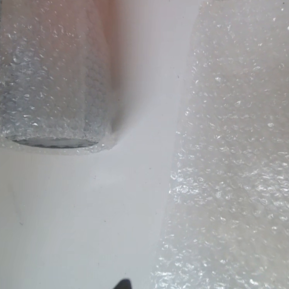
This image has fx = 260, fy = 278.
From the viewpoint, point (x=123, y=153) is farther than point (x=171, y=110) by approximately 4.4 cm.
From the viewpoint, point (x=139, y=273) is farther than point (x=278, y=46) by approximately 8.1 cm.
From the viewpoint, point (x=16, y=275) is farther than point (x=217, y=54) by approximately 21.0 cm.
